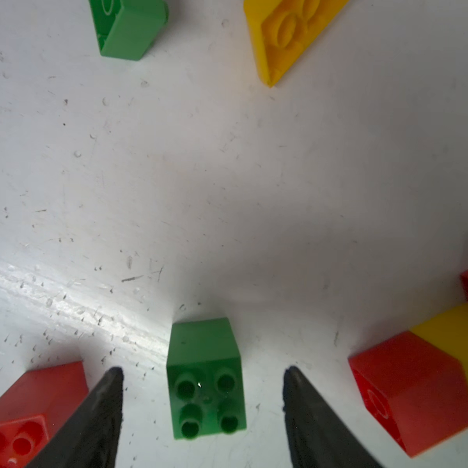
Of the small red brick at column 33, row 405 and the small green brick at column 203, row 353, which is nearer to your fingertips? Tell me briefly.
closer: the small green brick
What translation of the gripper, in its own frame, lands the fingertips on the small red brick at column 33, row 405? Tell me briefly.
You'd move 75 mm left, 27 mm down and 8 mm forward.
